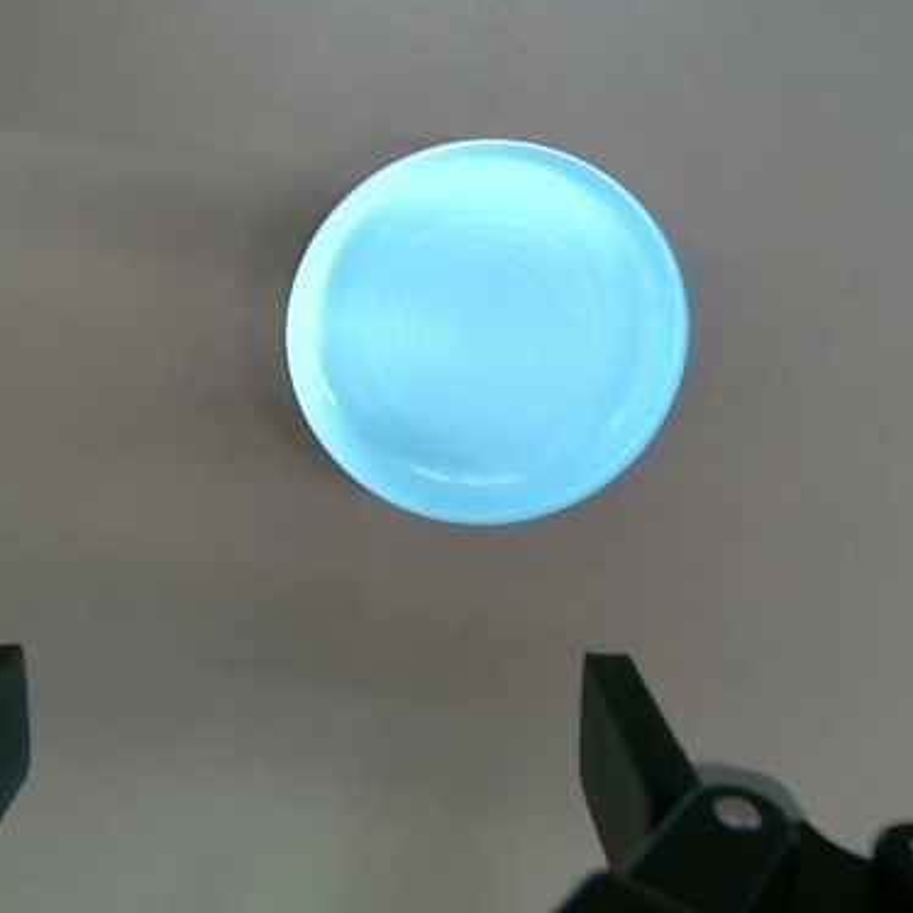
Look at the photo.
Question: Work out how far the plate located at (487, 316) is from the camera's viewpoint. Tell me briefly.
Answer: About 454 millimetres from the camera.

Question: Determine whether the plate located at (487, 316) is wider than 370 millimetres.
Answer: no

